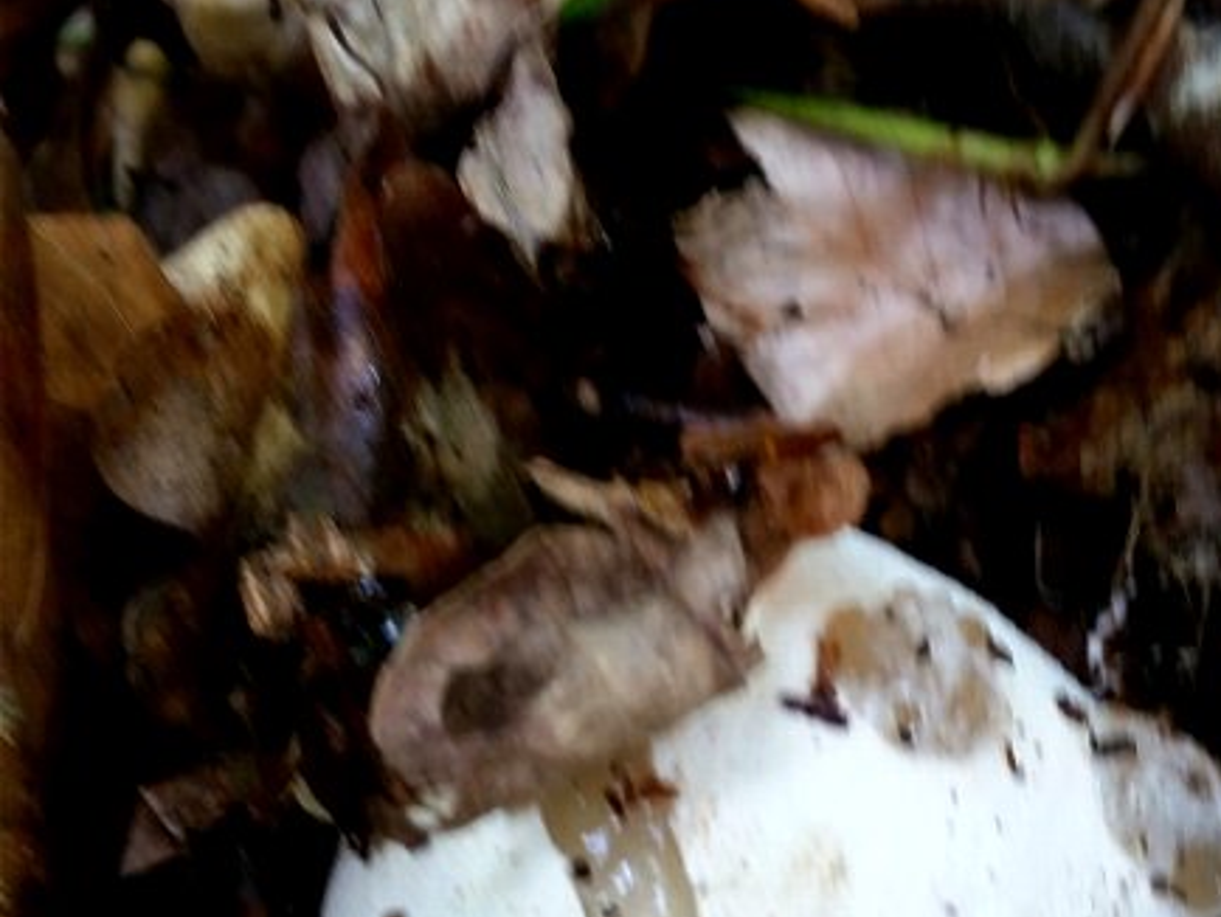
Measured point to point, the thin plant stem seen at (929, 139) and pixel (150, 299) are 0.049 m apart.
A straight line from pixel (1002, 158) to pixel (1135, 319) would be 0.014 m long.
The thin plant stem seen at (929, 139) lies at roughly 0.194 m from the camera.
